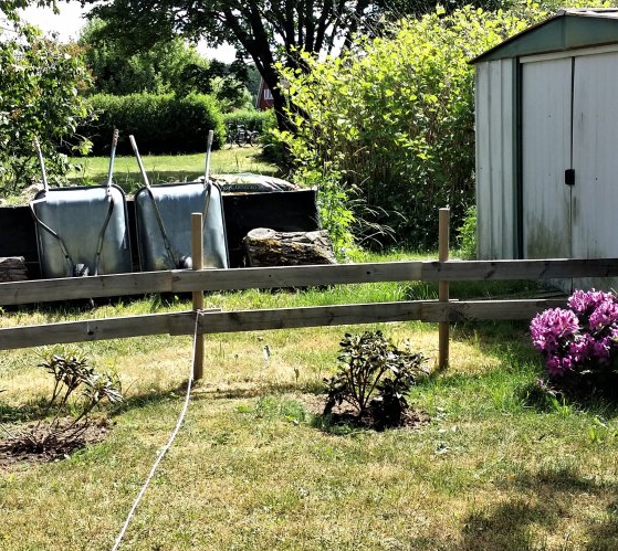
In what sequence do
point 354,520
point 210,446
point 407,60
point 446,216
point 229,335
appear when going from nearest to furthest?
point 354,520 < point 210,446 < point 446,216 < point 229,335 < point 407,60

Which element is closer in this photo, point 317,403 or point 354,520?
point 354,520

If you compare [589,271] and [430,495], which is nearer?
[430,495]

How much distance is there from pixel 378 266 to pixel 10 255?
5.02m

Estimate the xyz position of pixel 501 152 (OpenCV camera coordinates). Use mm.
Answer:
(2080, -1327, 10639)

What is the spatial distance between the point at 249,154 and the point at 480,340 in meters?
27.5

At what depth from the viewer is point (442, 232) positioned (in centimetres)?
739

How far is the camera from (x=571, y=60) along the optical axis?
29.9 feet

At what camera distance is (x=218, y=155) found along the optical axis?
35.9 metres

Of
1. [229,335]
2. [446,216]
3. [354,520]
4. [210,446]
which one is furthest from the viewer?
[229,335]

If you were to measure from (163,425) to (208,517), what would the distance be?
1.50 metres

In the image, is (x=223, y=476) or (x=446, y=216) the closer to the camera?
(x=223, y=476)

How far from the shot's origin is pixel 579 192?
908cm

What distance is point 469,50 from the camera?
14253mm

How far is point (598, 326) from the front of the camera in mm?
6481

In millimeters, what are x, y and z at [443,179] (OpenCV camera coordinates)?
(1881, -1341, 13738)

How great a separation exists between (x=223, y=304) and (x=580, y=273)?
3841mm

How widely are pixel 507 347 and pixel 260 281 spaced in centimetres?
220

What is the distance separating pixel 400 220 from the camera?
13.7m

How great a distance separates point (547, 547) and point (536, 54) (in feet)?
21.1

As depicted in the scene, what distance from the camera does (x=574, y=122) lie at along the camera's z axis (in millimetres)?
9084

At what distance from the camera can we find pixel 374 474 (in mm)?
5369

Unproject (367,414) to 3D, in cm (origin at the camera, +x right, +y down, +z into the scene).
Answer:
(38, 89, 632)
